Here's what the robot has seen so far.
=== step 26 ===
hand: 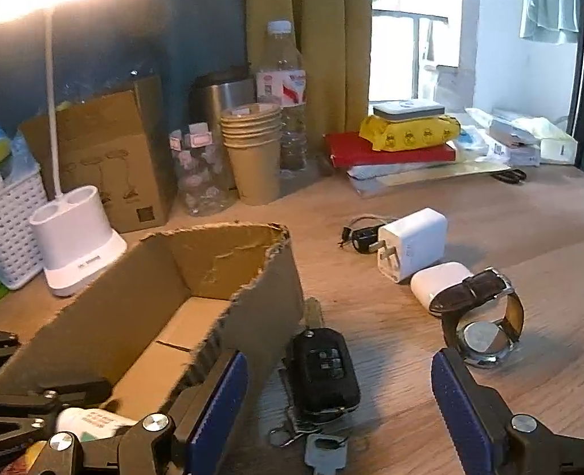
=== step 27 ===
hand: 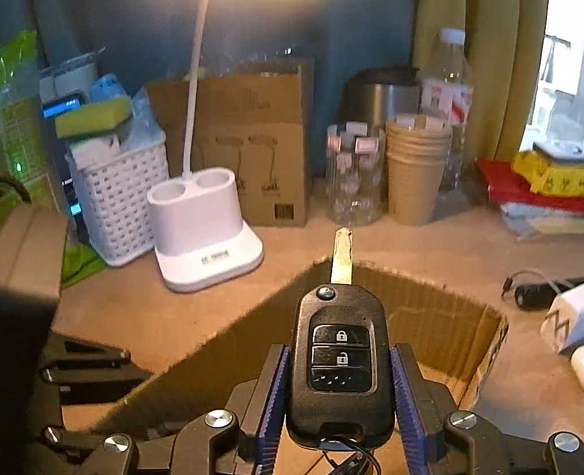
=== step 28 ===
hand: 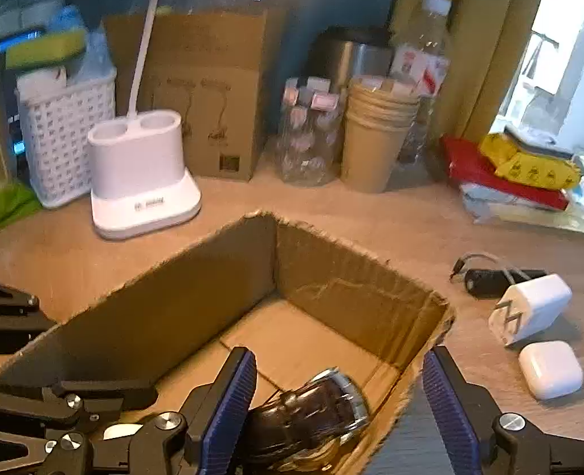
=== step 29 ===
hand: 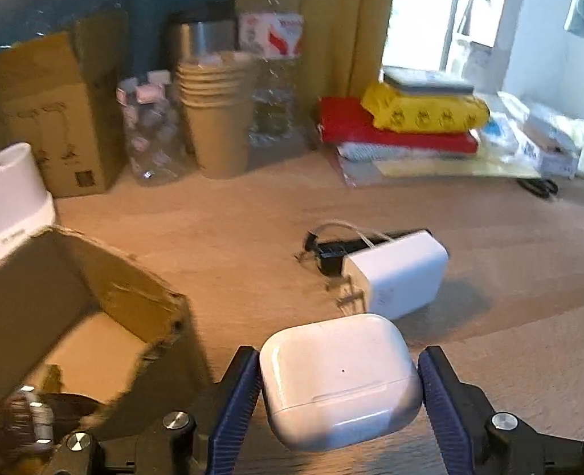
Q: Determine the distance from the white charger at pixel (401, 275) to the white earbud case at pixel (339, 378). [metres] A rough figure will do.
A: They're about 0.1 m apart.
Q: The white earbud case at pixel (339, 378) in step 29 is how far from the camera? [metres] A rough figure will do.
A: Its depth is about 0.1 m.
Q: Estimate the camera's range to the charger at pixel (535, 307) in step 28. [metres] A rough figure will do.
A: The camera is 0.2 m from the charger at pixel (535, 307) in step 28.
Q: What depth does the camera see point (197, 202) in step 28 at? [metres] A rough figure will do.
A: 0.3 m from the camera.
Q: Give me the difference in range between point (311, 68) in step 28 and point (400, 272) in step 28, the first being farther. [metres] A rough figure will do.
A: Point (311, 68) in step 28 sits 0.2 m further back.
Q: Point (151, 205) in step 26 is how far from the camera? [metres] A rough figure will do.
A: About 0.4 m from the camera.
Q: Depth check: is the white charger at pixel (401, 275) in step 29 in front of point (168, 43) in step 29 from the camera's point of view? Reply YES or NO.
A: YES
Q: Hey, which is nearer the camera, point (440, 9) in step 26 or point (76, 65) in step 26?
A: Looks like point (76, 65) in step 26.
